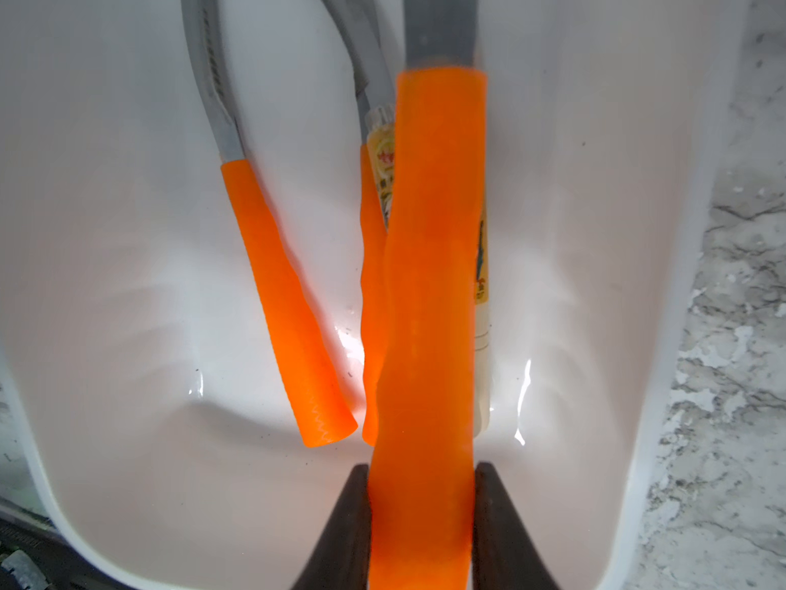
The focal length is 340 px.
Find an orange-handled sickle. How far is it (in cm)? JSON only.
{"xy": [422, 480], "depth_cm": 8.2}
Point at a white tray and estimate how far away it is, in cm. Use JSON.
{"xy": [185, 490], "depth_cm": 17.6}
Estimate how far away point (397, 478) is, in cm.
8.3
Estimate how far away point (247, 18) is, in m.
0.155
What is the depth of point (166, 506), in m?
0.169
